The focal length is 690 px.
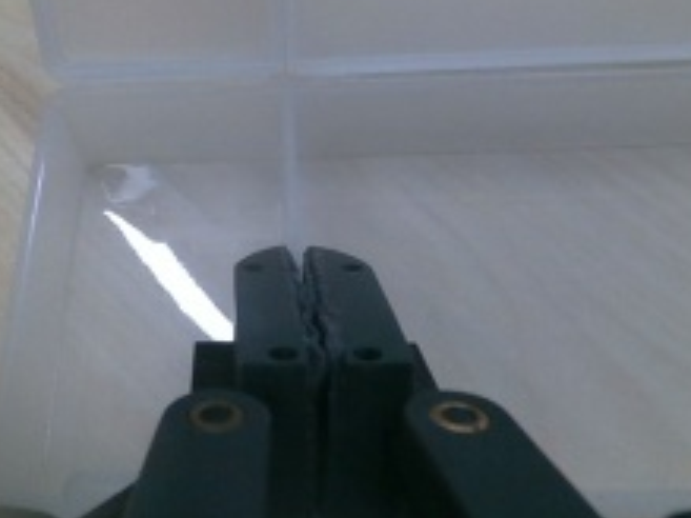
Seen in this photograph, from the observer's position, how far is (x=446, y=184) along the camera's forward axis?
0.137 metres

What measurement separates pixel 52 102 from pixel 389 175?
0.238 ft

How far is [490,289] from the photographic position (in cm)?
12.6

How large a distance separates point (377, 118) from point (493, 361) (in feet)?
0.172

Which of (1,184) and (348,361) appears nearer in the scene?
(348,361)

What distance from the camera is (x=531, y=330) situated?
12.3 centimetres

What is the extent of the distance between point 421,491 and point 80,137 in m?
0.103

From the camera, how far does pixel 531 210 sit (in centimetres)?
13.5

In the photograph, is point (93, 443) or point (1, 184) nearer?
point (93, 443)

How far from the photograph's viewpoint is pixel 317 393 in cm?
7.7

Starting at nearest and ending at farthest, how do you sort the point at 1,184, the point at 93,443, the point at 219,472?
the point at 219,472, the point at 93,443, the point at 1,184

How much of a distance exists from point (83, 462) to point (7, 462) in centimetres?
1.5

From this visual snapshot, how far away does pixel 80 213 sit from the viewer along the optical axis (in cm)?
12.7

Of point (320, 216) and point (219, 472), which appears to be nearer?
point (219, 472)

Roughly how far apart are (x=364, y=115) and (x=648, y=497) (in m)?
0.082

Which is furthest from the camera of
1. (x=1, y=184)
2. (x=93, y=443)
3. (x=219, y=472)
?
(x=1, y=184)

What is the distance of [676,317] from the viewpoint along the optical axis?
0.126m

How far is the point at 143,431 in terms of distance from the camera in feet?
0.350

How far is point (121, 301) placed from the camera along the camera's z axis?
11.9 centimetres

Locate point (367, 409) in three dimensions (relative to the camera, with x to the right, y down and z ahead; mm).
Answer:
(2, 16, 75)

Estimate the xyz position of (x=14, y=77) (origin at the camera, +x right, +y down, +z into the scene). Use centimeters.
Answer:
(-7.3, -4.1, 14.3)

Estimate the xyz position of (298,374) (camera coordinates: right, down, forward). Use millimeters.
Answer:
(-5, 13, 75)

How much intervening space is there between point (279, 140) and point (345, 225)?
2.3 centimetres
